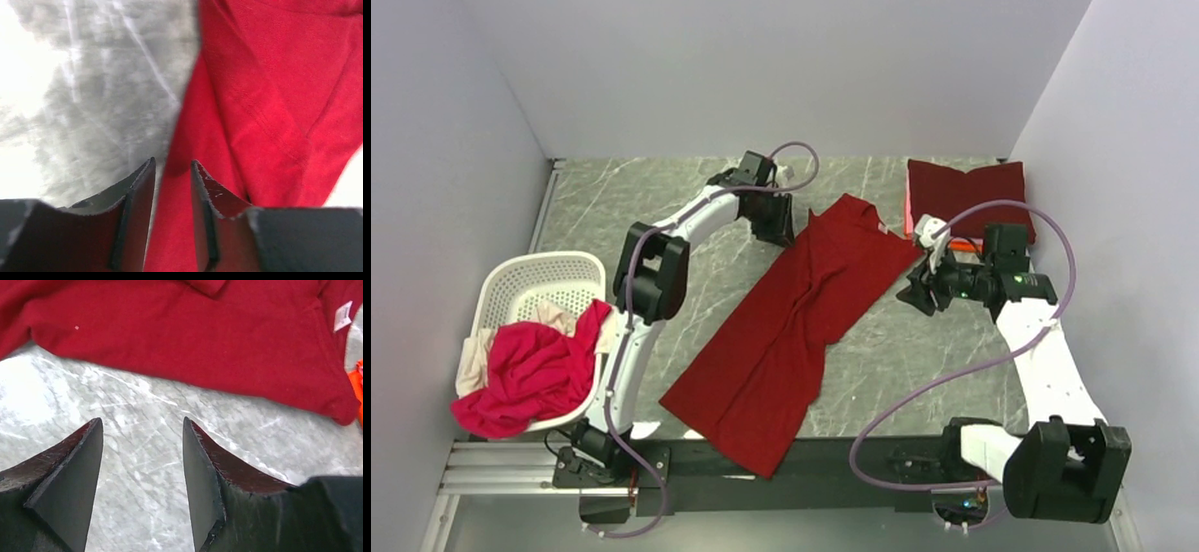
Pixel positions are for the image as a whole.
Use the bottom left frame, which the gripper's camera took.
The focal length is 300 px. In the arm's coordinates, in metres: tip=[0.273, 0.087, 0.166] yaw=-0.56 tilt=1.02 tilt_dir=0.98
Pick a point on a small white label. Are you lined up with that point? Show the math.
Small white label: pixel (343, 315)
Spot straight below the gripper: (142, 430)
Gap right in the picture ≈ 0.212 m
Gap up in the picture ≈ 0.120 m
Picture right, in the arm's axes = (cos(yaw), sin(yaw)) = (cos(-0.56), sin(-0.56)) = (0.847, -0.531)
Picture up, in the arm's axes = (-sin(yaw), cos(yaw)) = (0.531, 0.847)
Move = gap right * picture right + gap up * picture up = 0.212 * (0.847, -0.531) + 0.120 * (0.531, 0.847) = (0.243, -0.011) m
Goal = tip + move = (0.273, 0.087) + (0.243, -0.011) = (0.516, 0.076) m
Length of the move = sqrt(0.243^2 + (-0.011)^2) = 0.243 m
Lined up (within 0.02 m)? 0.243 >= 0.02, so no
